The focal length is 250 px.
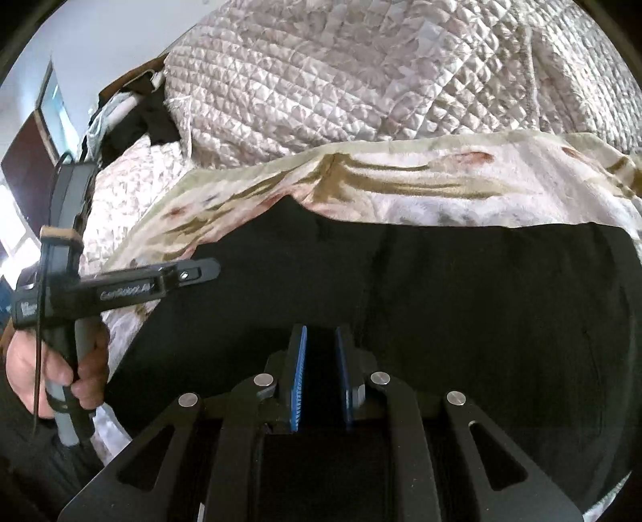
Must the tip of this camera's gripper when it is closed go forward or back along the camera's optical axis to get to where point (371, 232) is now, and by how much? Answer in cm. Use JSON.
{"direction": "forward", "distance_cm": 4.5}

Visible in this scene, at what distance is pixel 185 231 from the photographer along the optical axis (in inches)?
13.24

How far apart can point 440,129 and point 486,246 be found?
34.3 centimetres

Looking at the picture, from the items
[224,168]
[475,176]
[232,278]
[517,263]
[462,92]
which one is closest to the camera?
[517,263]

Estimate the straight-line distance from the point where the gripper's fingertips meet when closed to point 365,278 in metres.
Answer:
0.046

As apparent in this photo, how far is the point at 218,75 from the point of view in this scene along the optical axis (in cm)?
39.9

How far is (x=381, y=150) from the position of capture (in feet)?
1.108

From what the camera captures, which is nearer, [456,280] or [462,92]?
[456,280]

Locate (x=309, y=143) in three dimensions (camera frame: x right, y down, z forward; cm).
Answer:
(-1.8, -24.7, 44.1)

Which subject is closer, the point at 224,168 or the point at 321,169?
the point at 321,169

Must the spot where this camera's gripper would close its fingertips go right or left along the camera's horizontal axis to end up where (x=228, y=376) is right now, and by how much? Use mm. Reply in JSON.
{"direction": "left", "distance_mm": 57}

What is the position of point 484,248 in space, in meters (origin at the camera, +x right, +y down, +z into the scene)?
(0.105, -0.013, 0.131)

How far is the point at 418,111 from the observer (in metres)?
0.337

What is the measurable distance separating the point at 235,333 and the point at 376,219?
15.0 centimetres

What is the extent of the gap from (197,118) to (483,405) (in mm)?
672

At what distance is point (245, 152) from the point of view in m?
0.491

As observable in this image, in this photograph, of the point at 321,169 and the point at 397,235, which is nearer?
the point at 397,235

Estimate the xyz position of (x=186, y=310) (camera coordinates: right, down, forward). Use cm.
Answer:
(-10.9, 3.4, 18.0)

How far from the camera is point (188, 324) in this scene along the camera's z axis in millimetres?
170

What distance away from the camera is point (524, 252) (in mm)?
115

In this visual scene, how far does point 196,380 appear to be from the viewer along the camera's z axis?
136 mm

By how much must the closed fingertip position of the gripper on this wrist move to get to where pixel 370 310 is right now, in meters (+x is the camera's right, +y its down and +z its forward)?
(0.027, -0.014, 0.003)

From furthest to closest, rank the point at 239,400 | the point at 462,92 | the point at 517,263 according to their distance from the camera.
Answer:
1. the point at 462,92
2. the point at 517,263
3. the point at 239,400

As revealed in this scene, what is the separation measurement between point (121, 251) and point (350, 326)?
44.2 cm

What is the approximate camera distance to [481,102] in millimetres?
295

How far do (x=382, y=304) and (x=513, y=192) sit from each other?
7.52 inches

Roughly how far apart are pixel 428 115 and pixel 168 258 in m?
0.479
